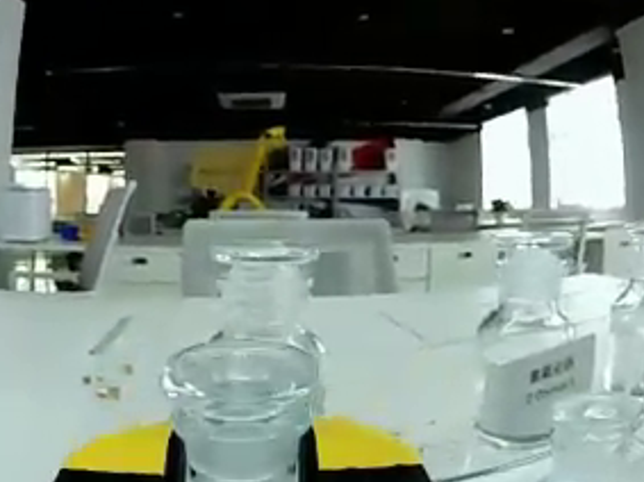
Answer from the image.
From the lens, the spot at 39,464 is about 247 millimetres away.
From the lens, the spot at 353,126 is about 5523 millimetres away.
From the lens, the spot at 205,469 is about 97 millimetres away.
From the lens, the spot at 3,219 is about 2068 millimetres away.
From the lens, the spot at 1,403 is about 323 millimetres away.
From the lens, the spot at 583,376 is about 173 millimetres away.
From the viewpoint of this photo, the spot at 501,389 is 169 millimetres away.
